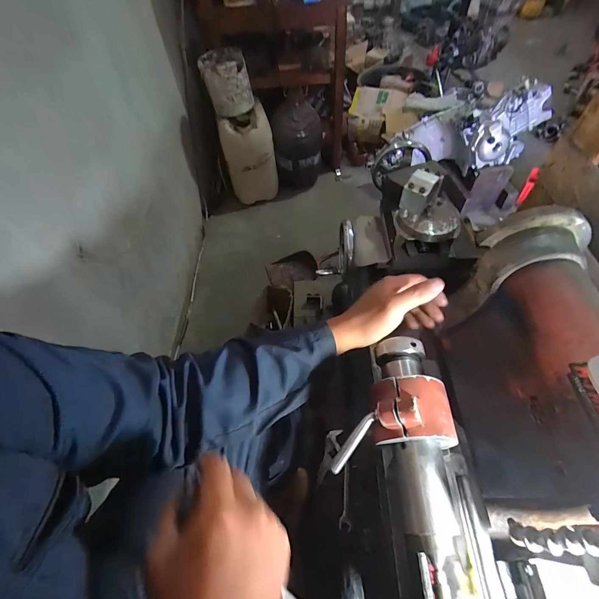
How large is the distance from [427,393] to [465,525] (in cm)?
13.6

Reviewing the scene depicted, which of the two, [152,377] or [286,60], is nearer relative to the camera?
[152,377]

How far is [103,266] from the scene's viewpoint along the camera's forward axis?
87.2 centimetres

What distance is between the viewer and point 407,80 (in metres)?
2.082

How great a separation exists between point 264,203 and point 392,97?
3.166 feet

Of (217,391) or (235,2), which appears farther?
(235,2)

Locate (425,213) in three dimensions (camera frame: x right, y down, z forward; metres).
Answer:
(0.227, -0.156, 0.564)

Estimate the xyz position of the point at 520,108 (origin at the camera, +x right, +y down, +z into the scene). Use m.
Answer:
(0.951, -0.821, 1.346)

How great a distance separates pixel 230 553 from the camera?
0.204 m

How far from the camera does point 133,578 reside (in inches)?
13.46

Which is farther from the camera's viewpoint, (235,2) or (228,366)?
(235,2)

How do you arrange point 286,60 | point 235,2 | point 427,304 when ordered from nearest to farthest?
point 427,304
point 235,2
point 286,60

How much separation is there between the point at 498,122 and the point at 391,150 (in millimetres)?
978

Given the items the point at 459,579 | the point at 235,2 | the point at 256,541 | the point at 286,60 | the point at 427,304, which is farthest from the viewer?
the point at 286,60

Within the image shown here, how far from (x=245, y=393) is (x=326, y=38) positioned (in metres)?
1.934

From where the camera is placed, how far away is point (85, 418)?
0.834 feet

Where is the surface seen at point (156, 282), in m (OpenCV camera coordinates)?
(-0.520, -0.061, 1.138)

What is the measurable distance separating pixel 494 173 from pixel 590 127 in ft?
3.060

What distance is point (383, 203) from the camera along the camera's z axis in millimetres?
711

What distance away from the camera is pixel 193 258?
1818 millimetres

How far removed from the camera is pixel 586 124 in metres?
0.660

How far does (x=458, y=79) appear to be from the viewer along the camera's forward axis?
7.436 feet

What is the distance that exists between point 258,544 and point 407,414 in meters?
0.160
